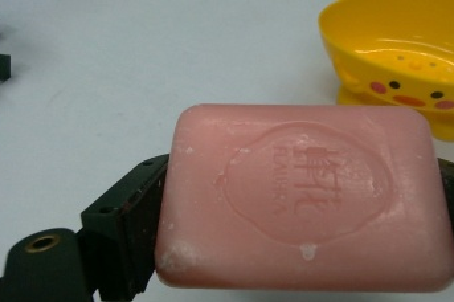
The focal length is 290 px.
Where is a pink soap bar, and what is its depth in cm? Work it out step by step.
Location: (305, 204)
Edge pixels: (165, 196), (444, 199)
Size in pixels = √((444 - 165)² + (199 - 196)²) = 279 px
Actual size ≈ 7.3 cm
Distance from the camera = focal length × actual size / size in pixels = 290 × 7.3 / 279 = 7.6 cm
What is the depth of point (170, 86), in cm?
23.5
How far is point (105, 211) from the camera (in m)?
0.066
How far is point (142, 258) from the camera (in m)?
0.073
